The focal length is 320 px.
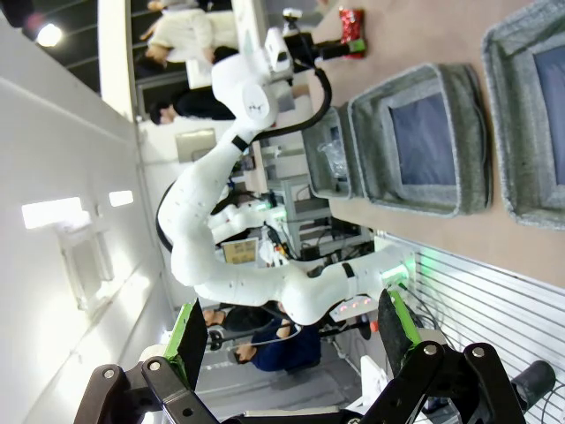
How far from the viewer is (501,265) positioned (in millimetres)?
404

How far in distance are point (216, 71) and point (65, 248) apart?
2.59 meters

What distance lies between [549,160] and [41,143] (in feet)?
10.65

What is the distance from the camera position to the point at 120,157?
460.1 cm

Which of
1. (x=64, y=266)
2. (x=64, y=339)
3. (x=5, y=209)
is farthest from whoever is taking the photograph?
(x=64, y=266)

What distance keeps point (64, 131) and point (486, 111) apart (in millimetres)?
3612

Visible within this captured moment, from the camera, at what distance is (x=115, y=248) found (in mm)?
3656

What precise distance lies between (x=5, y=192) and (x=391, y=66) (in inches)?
96.35

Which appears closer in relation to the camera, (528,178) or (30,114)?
(528,178)

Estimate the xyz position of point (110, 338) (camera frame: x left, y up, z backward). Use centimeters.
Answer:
(171.8, -121.1, -279.4)

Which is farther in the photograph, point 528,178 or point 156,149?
point 156,149

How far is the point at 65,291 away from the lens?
7.345ft

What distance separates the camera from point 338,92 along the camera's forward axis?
0.84 meters

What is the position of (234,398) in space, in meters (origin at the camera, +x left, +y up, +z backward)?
(0.631, -2.436, -3.879)

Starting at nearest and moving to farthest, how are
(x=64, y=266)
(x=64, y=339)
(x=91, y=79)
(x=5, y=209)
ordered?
(x=5, y=209) < (x=64, y=339) < (x=64, y=266) < (x=91, y=79)

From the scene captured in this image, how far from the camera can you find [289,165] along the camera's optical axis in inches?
135.68

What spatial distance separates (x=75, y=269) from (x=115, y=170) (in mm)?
2140

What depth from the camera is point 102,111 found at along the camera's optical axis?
4.04 meters

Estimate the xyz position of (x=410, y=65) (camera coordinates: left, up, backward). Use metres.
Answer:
(-0.239, 0.281, -0.515)

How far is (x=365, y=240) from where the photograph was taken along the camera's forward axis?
2.74 m

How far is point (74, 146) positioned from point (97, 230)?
3.223 ft

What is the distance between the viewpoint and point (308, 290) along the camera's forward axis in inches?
33.31

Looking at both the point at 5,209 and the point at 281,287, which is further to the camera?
the point at 5,209
